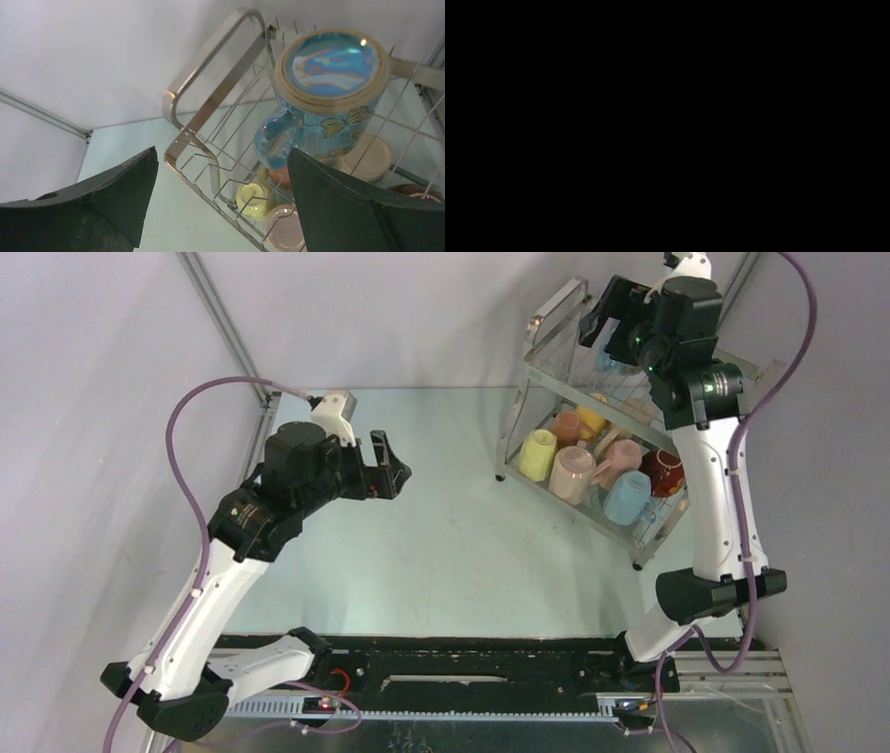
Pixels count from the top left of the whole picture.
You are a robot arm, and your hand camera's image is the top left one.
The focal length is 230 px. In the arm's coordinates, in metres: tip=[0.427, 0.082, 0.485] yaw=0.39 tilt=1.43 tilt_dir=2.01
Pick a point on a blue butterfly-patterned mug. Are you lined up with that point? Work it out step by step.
Blue butterfly-patterned mug: at (331, 79)
Where the gripper would land if it went straight down: (283, 216)
Error right in the picture ≈ 0.081 m
Error up in the picture ≈ 0.055 m
Picture right, in the arm's axes = (cos(yaw), sin(yaw)) = (cos(0.39), sin(0.39)) = (0.925, 0.380)
Picture up, in the arm's axes = (-sin(yaw), cos(yaw)) = (-0.380, 0.925)
Move = error right × picture right + error up × picture up = 0.081 × (0.925, 0.380) + 0.055 × (-0.380, 0.925) = (0.054, 0.082) m
Goal = tip + move = (0.427, 0.082) + (0.054, 0.082) = (0.481, 0.164) m
Length of the move = √(0.054² + 0.082²) = 0.098 m
Lined up (within 0.02 m)? 0.098 ≥ 0.02, so no
